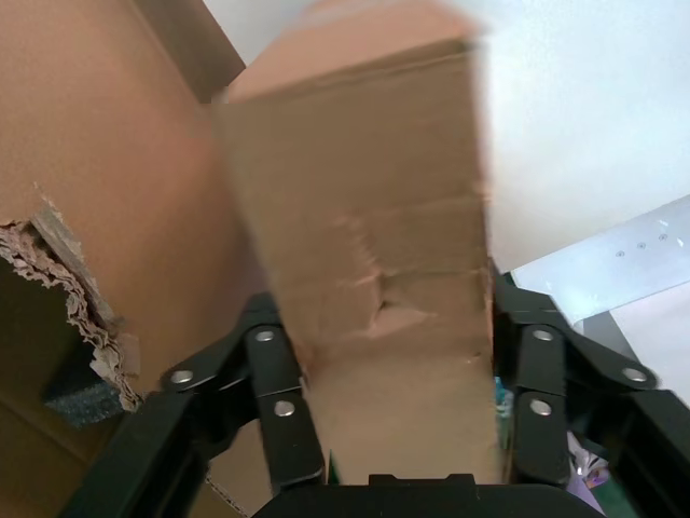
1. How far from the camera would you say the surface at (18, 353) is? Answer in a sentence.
The estimated depth of the surface at (18, 353) from the camera is 46.0 centimeters.
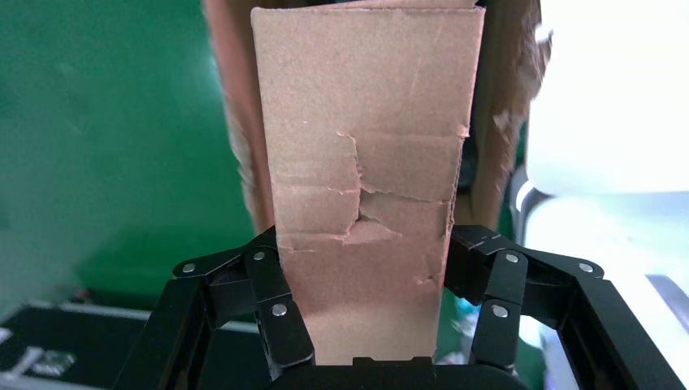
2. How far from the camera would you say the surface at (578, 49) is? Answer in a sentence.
The estimated depth of the surface at (578, 49) from the camera is 44.5 centimeters.
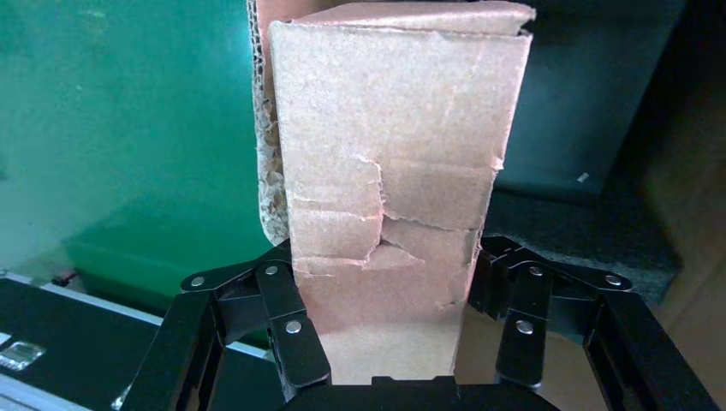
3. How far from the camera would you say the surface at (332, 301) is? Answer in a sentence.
The estimated depth of the surface at (332, 301) from the camera is 12.6 centimeters.
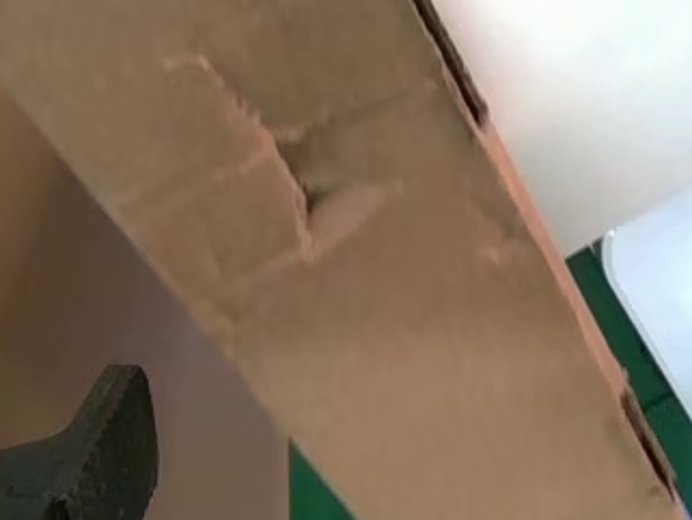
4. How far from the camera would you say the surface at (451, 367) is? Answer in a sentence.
The estimated depth of the surface at (451, 367) from the camera is 15.8 centimeters.
